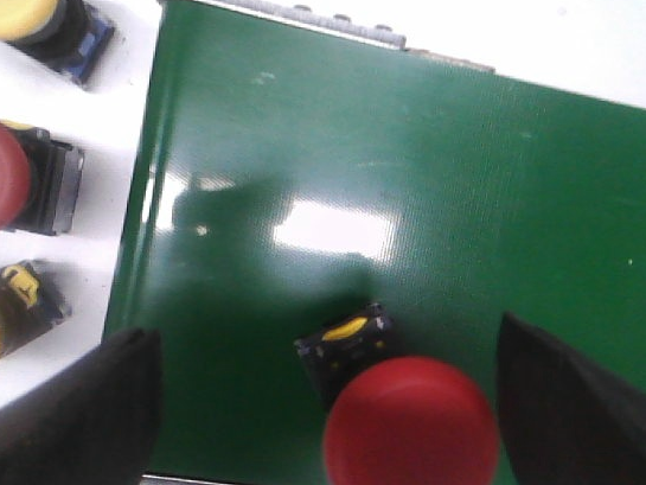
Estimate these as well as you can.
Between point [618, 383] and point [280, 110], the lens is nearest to point [618, 383].
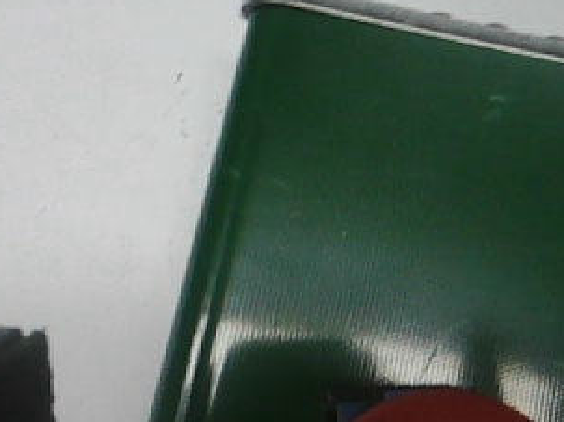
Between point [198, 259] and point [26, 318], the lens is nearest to point [198, 259].
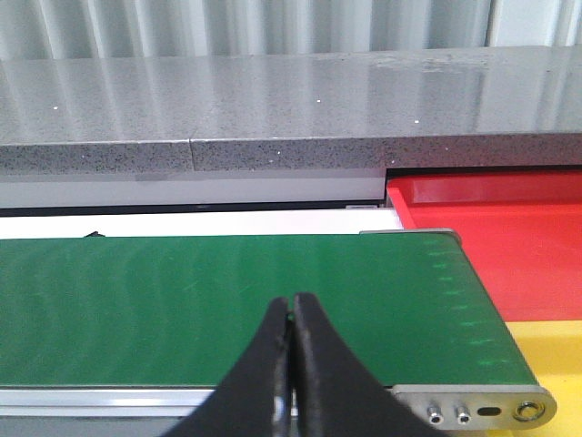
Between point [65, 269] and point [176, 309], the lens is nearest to point [176, 309].
